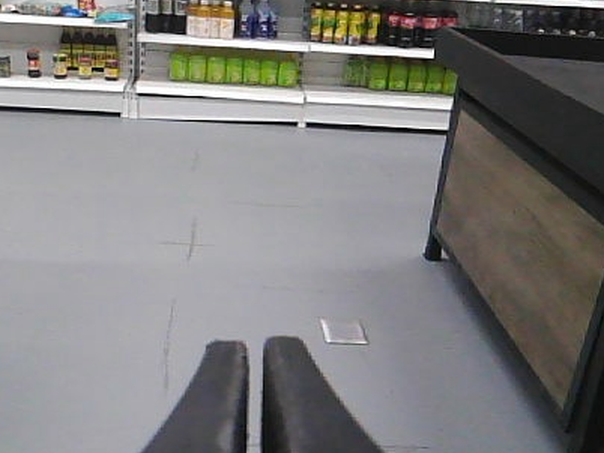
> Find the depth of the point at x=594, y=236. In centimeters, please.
Roughly 148.1 cm.
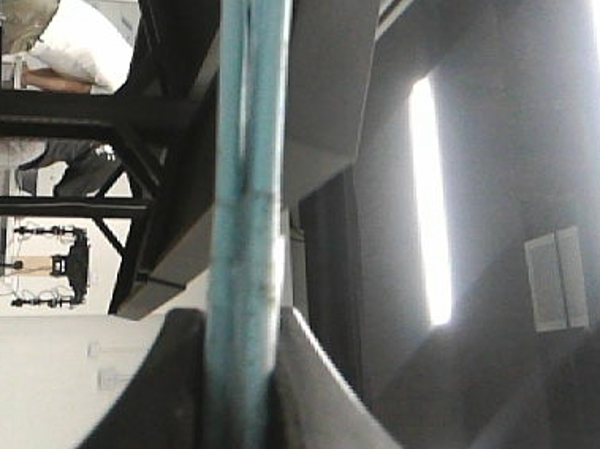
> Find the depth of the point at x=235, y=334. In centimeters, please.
Roughly 10.4 cm.
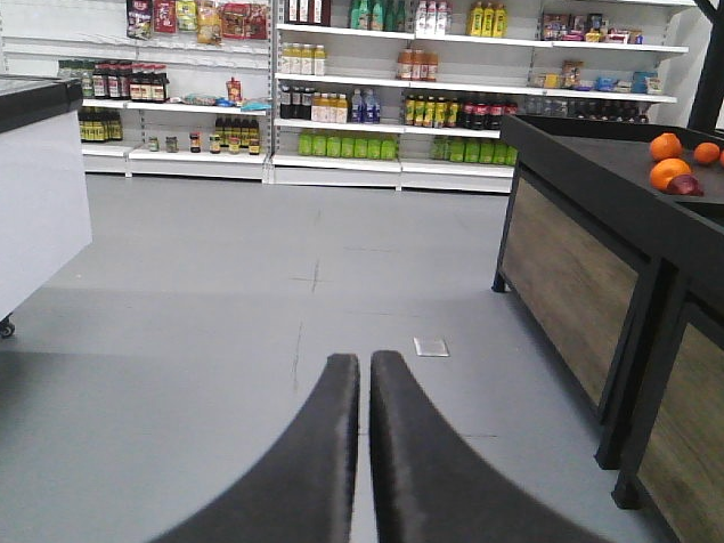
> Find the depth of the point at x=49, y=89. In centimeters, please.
Roughly 152.9 cm.
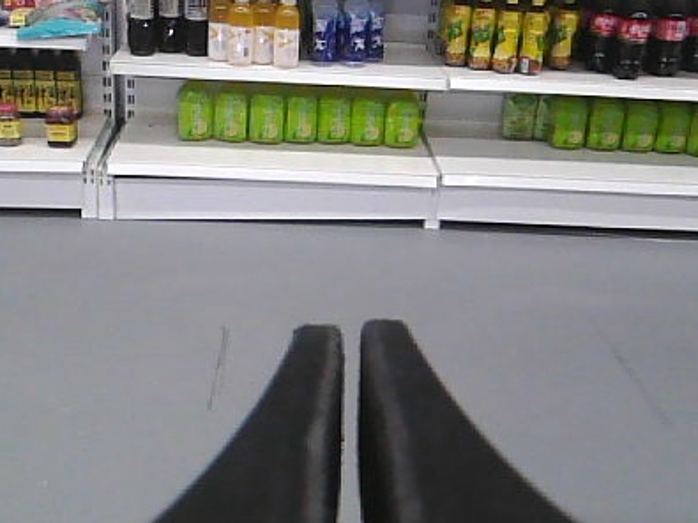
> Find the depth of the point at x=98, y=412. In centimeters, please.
Roughly 163.3 cm.
